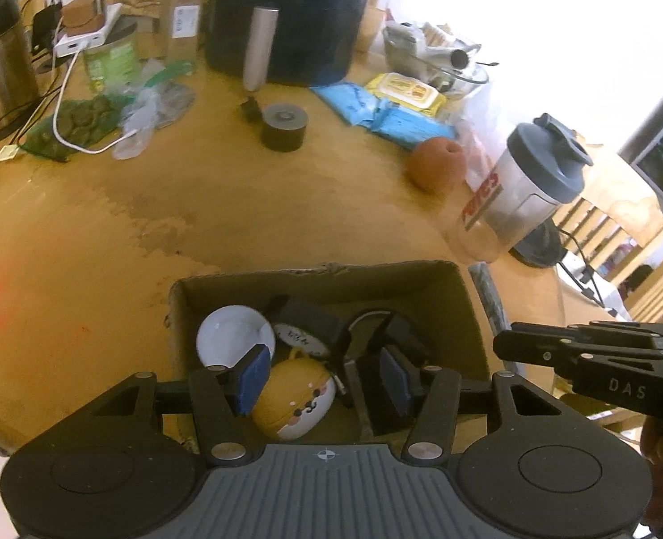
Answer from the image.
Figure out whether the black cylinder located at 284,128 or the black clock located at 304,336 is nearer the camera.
The closer one is the black clock.
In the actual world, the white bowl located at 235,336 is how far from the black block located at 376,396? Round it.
The distance is about 5 inches.
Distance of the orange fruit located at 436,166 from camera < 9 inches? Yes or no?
no
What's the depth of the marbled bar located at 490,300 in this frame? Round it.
Around 8 inches.
